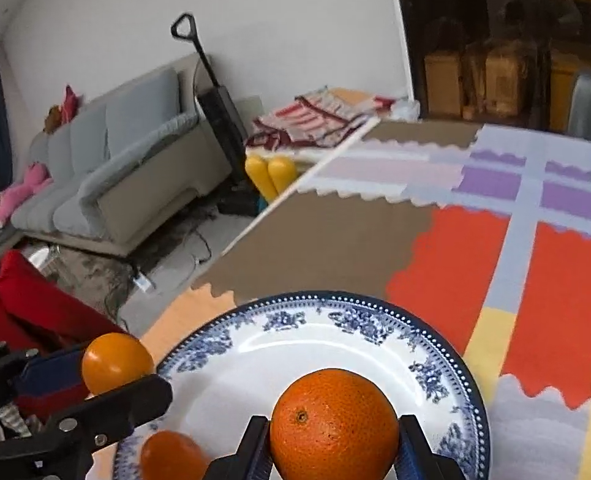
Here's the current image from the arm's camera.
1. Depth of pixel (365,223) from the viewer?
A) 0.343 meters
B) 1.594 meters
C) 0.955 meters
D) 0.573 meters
A
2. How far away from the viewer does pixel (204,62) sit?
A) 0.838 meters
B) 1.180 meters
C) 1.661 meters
C
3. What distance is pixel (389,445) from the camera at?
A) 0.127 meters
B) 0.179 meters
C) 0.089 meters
C
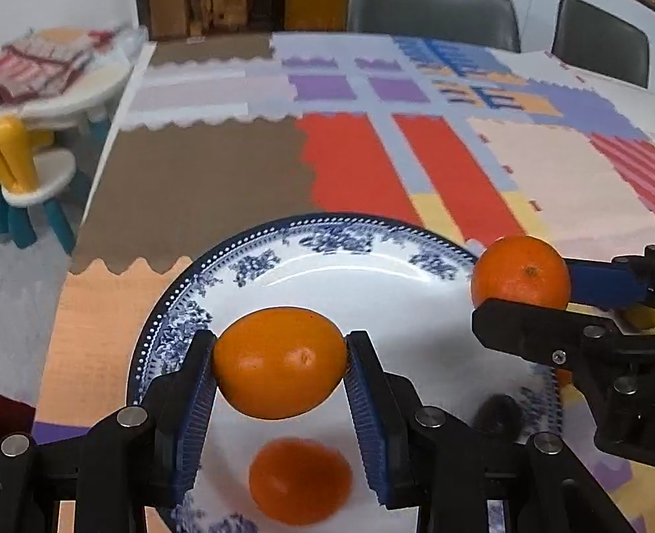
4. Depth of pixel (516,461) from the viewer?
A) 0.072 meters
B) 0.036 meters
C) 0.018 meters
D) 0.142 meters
A
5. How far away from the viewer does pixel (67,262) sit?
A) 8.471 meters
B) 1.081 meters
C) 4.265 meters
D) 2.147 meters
B
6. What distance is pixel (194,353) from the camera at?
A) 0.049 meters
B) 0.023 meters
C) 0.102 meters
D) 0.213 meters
C
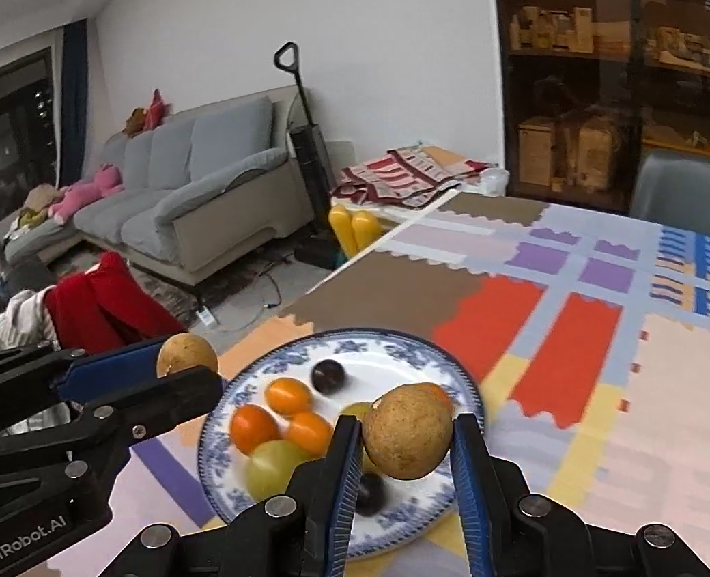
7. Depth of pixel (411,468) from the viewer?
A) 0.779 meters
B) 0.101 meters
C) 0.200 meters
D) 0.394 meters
B
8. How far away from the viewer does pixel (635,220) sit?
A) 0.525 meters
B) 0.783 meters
A
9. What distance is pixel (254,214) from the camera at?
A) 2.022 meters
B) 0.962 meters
A
